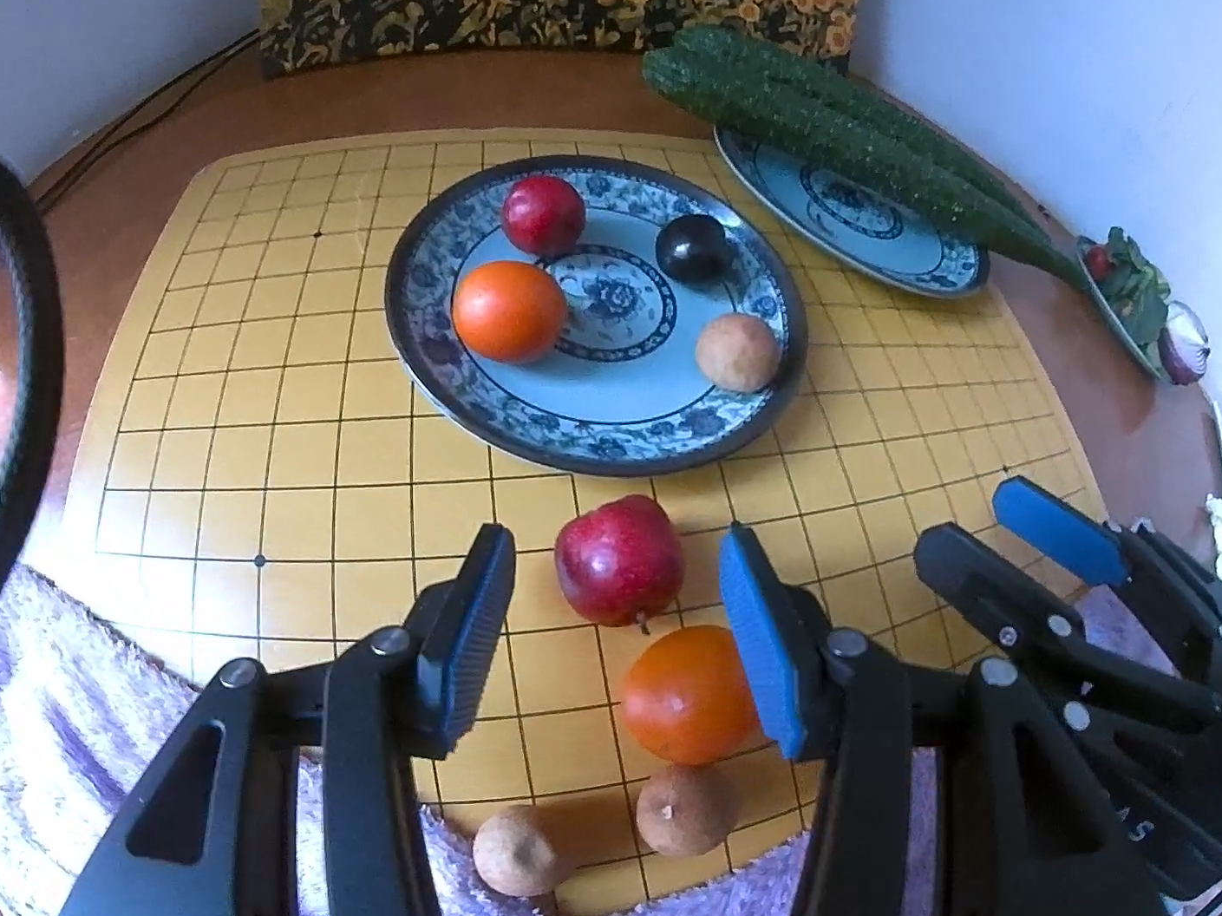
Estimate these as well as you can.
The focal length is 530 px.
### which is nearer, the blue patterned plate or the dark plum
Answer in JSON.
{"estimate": "blue patterned plate"}

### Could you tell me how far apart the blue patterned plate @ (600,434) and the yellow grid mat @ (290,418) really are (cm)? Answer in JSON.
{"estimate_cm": 9.9}

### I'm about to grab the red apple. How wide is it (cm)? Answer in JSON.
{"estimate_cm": 3.1}

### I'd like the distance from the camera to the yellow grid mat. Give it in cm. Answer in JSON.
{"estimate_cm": 14.6}

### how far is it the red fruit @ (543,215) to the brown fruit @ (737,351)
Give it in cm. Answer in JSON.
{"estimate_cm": 8.0}

